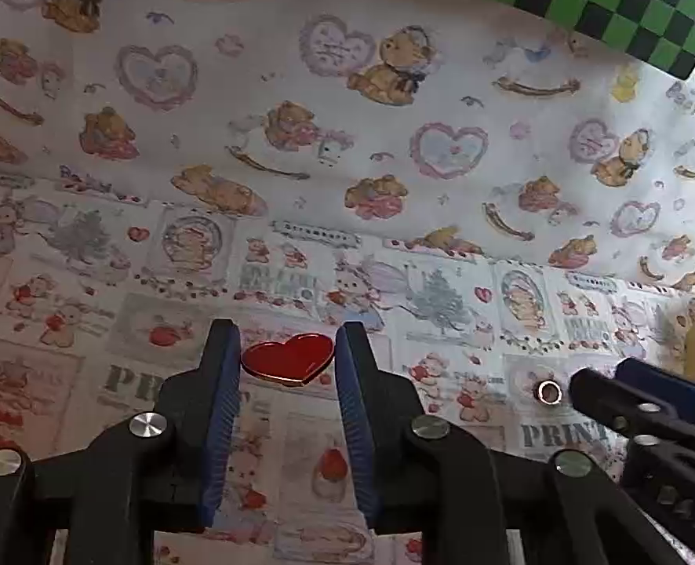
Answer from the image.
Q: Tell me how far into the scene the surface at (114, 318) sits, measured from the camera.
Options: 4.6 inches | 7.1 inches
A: 7.1 inches
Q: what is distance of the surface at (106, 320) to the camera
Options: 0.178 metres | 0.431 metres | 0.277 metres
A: 0.178 metres
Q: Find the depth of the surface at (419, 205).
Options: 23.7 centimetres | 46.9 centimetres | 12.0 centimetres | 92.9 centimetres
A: 23.7 centimetres
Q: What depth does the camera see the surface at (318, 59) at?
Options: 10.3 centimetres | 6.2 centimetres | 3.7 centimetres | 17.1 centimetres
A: 17.1 centimetres
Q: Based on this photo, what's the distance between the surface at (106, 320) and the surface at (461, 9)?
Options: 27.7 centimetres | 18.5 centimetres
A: 18.5 centimetres
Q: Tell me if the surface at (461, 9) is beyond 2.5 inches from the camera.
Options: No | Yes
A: Yes
